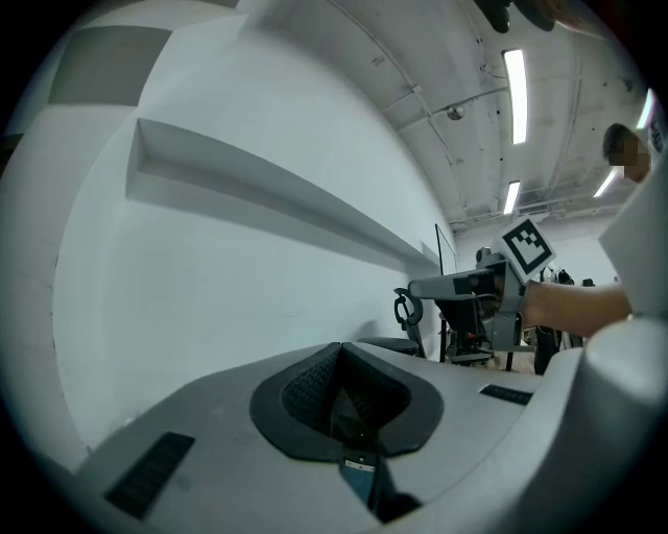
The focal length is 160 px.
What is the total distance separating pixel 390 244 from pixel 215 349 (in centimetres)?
104.5

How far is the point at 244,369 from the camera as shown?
0.207 ft

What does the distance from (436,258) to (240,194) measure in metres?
1.787

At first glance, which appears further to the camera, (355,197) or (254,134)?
(355,197)

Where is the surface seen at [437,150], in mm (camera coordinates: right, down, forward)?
(1412, -1601, 1659)

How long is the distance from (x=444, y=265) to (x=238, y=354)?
1.363 meters

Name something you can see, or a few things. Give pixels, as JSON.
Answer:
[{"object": "cooker", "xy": [359, 472]}]

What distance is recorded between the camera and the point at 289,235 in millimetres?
570

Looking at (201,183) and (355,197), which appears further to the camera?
(355,197)

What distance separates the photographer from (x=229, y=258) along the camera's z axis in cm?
41.9

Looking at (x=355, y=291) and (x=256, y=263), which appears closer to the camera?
(x=256, y=263)

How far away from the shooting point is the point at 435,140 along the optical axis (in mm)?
1508

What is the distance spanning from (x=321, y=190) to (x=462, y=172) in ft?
10.213

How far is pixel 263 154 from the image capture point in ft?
1.181

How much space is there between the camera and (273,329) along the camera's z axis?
0.486 m

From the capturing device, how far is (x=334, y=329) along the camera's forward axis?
66.1 centimetres

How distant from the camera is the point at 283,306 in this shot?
522 mm

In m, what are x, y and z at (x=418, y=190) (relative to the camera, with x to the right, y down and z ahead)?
(0.891, -0.824, 1.494)
